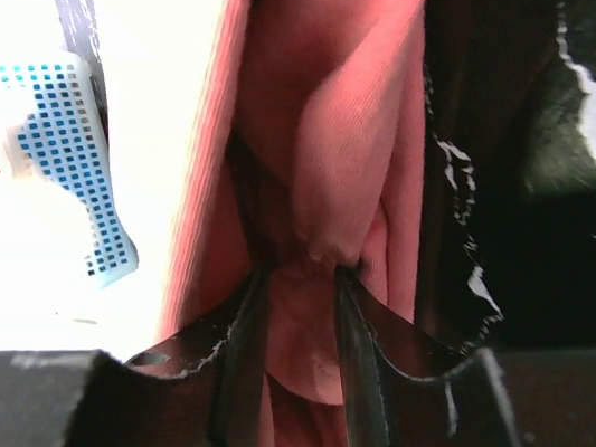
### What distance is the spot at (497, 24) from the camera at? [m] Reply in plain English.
I'd say 0.091 m.

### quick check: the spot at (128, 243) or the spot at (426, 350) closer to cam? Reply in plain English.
The spot at (426, 350), it seems.

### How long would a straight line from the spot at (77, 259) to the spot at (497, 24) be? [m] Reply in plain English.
I get 0.528 m.

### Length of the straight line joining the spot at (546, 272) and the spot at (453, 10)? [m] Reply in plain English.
The distance is about 0.063 m.

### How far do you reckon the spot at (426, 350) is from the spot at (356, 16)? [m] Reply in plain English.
My estimate is 0.074 m.

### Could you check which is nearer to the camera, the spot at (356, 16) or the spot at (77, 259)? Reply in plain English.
The spot at (356, 16), by the look of it.

